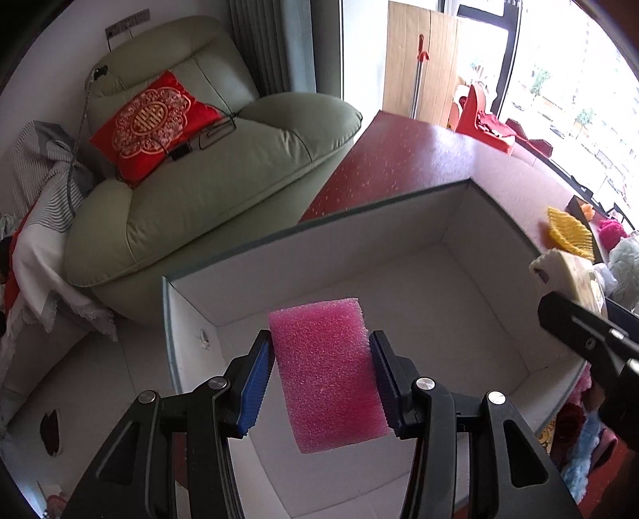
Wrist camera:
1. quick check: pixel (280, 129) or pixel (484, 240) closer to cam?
It looks like pixel (484, 240) is nearer.
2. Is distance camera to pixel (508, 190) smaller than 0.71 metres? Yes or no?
yes
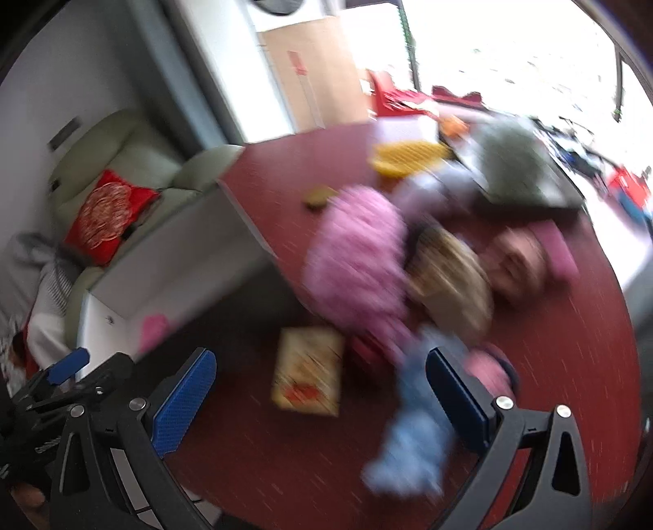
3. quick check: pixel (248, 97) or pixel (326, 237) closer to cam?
It looks like pixel (326, 237) is nearer.
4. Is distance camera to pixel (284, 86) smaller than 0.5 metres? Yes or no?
no
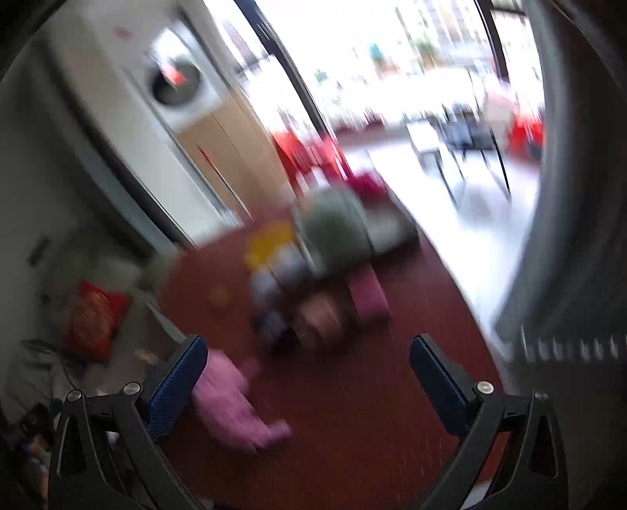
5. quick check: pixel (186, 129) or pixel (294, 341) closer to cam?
It looks like pixel (294, 341) is nearer.
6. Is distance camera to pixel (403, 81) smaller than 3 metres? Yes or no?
yes
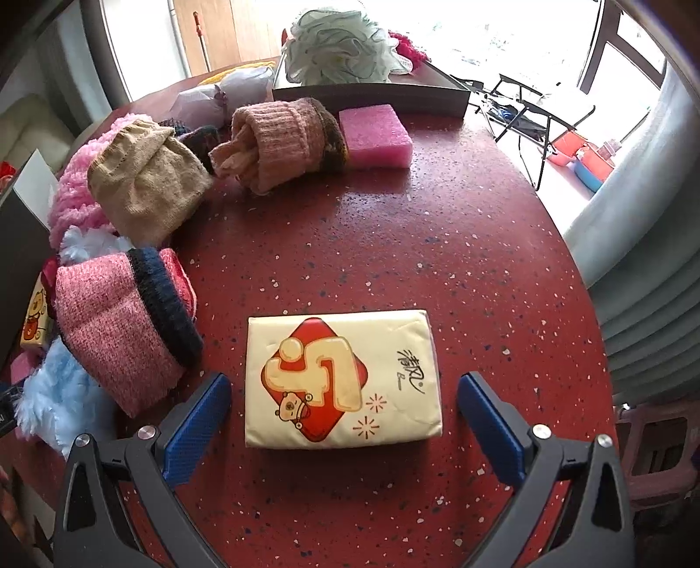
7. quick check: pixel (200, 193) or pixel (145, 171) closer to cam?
It looks like pixel (145, 171) is nearer.
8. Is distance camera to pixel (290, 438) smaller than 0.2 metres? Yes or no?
yes
